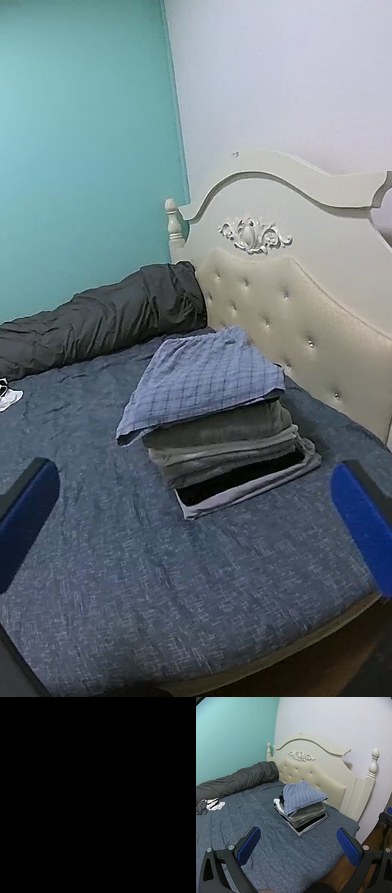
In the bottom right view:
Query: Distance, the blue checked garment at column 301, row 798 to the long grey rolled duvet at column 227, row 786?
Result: Around 901 mm.
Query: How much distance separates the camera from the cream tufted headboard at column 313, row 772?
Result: Maybe 801 mm.
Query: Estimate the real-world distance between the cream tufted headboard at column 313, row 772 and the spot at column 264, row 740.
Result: Just about 944 mm.
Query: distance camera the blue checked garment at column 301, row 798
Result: Roughly 466 mm.
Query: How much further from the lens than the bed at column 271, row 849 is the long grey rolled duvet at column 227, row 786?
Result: Roughly 441 mm.
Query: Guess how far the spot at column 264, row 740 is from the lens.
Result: 1160 mm.
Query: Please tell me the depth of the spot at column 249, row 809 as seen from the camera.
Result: Depth: 717 mm.
